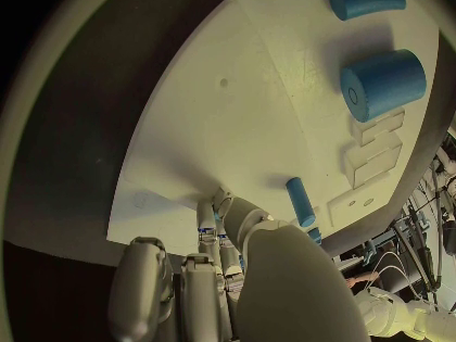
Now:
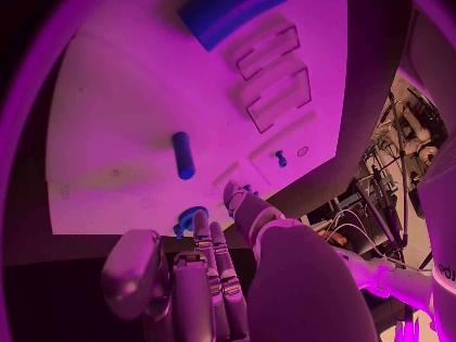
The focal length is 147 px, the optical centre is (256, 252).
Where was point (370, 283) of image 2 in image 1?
[408, 326]
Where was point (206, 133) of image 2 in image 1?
[309, 179]
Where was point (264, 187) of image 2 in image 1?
[327, 228]
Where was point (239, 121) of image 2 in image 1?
[336, 174]
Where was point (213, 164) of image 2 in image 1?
hidden
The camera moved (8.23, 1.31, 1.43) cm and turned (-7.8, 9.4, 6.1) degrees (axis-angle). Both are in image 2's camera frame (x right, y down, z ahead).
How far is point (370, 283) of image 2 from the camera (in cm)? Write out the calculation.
Same point in image 1: (408, 326)
Lens distortion: too large to triangulate
Estimated depth ≈ 39.2 cm
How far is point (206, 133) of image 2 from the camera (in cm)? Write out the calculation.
Same point in image 1: (309, 179)
Lens distortion: too large to triangulate
Estimated depth ≈ 13.7 cm
